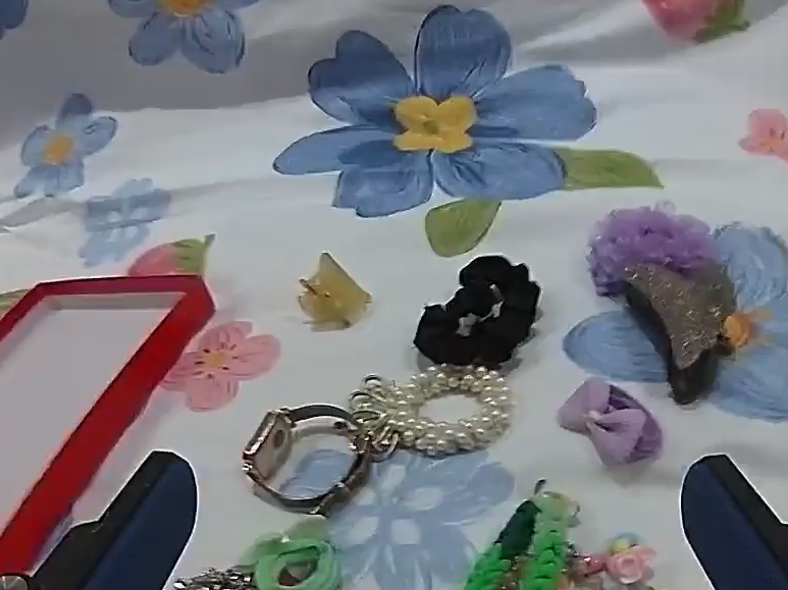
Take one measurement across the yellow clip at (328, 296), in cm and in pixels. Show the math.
Real size: about 3.9 cm
Opposite edges: (310, 278), (354, 323)
Size in the image = sqrt((354 - 310)^2 + (323 - 278)^2) = 63 px
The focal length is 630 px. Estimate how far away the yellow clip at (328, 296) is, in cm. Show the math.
Depth = focal length * real size / size in the image = 630 * 3.9 / 63 = 39.0 cm
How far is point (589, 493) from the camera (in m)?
0.26
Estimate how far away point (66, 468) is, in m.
0.29
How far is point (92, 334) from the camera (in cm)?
44.1
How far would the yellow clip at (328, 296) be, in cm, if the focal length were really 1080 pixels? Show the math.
Depth = focal length * real size / size in the image = 1080 * 3.9 / 63 = 66.9 cm
